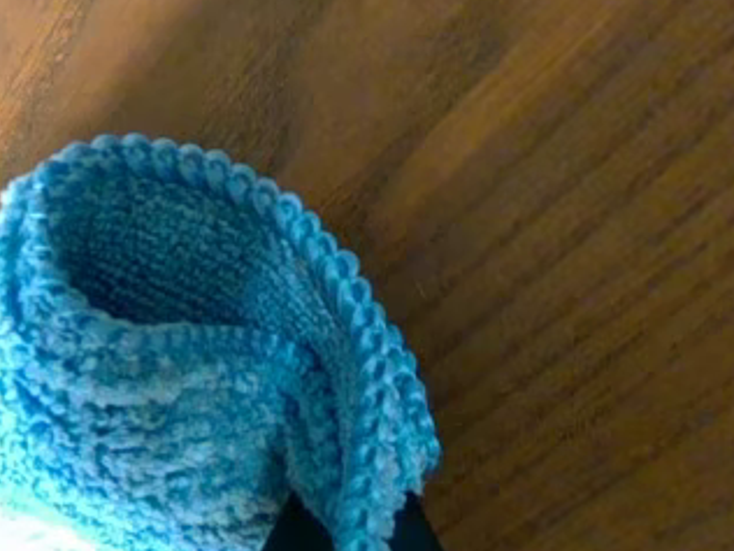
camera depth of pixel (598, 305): 7.9 cm
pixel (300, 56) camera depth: 8.9 cm
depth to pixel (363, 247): 9.0 cm
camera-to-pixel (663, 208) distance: 7.4 cm
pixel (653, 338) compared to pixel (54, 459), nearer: pixel (653, 338)
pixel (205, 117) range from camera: 9.7 cm
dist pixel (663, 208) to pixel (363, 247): 3.4 cm
